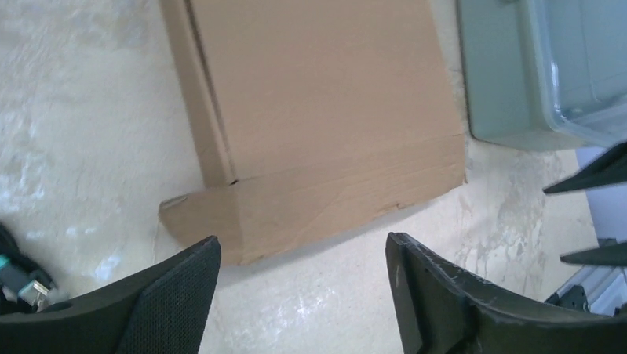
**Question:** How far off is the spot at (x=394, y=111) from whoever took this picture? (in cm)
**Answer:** about 30.8 centimetres

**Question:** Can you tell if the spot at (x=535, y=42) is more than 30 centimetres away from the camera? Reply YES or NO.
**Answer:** YES

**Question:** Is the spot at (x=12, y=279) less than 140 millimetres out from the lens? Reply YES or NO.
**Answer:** NO

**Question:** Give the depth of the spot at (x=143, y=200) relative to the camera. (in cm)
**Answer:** about 25.3 centimetres

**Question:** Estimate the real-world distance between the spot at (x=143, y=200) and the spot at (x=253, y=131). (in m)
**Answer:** about 0.099 metres

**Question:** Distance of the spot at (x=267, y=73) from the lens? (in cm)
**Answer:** about 25.0 centimetres

